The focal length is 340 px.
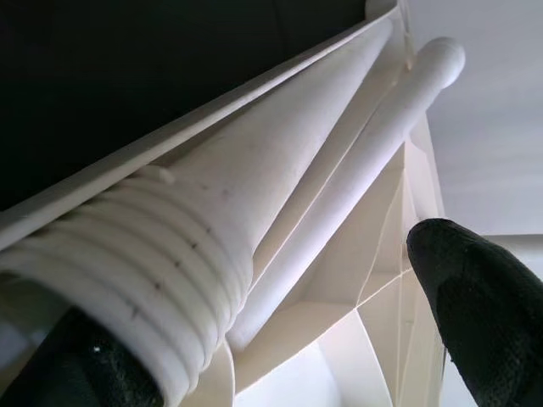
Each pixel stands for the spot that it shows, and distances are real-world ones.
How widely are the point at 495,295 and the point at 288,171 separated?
6.0 cm

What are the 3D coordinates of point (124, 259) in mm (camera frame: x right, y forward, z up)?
(-26, 61, -11)

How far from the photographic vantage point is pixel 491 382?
64 millimetres

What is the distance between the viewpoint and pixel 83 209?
6.5cm

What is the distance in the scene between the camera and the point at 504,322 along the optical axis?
6.2 centimetres

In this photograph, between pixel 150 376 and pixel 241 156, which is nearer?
pixel 150 376

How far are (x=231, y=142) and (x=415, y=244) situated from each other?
57 mm

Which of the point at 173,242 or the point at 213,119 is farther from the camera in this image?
the point at 213,119

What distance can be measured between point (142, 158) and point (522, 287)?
78 mm

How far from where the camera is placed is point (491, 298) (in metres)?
0.065

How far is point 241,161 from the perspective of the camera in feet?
0.292

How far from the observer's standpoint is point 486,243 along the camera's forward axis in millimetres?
73

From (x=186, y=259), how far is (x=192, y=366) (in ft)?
0.068

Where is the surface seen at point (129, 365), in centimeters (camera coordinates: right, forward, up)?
(-2.5, 6.0, -3.0)

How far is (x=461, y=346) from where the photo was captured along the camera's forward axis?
0.073 meters

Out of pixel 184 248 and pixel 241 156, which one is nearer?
pixel 184 248

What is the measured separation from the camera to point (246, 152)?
0.302 ft

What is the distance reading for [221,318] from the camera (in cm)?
6.9

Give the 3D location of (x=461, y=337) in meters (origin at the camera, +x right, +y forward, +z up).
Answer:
(0.040, 0.073, -0.030)

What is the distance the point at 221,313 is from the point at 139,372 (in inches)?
0.69
